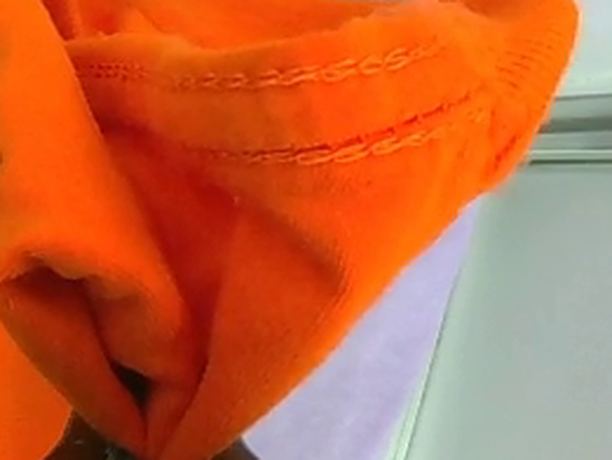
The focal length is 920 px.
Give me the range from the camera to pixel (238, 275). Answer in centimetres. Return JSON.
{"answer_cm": 10.5}
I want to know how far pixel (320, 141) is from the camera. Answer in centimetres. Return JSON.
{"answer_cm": 10.0}
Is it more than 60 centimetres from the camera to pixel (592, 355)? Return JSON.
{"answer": false}
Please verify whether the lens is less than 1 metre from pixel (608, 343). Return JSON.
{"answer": true}
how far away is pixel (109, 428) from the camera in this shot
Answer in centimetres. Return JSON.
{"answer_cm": 10.5}
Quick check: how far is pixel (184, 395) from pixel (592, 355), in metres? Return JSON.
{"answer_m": 0.392}
